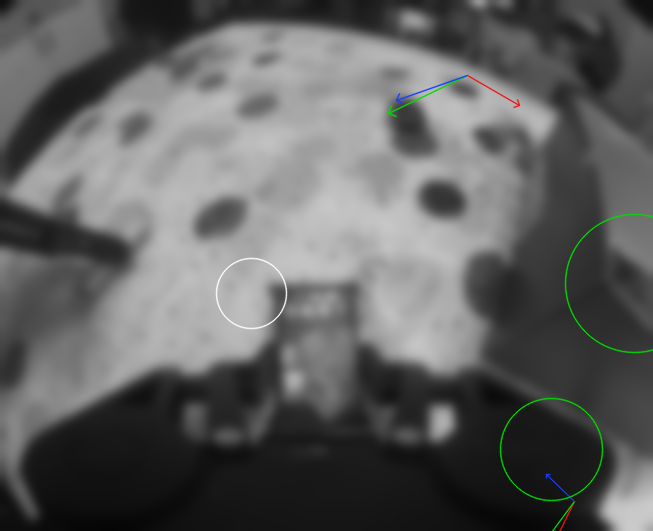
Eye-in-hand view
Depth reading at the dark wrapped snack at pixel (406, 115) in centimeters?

About 24.7 cm

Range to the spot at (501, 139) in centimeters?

About 27.0 cm

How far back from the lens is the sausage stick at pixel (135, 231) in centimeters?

About 18.7 cm

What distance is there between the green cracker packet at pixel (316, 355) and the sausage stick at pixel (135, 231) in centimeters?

About 15.5 cm

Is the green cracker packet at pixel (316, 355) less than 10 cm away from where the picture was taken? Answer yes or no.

No

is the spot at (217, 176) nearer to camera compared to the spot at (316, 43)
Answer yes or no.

Yes

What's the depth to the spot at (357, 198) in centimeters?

About 22.1 cm

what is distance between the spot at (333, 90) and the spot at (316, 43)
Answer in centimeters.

About 18.1 cm

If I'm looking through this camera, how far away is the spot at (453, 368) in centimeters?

About 16.5 cm

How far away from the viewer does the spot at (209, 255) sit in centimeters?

About 19.8 cm

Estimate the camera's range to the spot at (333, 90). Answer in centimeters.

About 29.6 cm

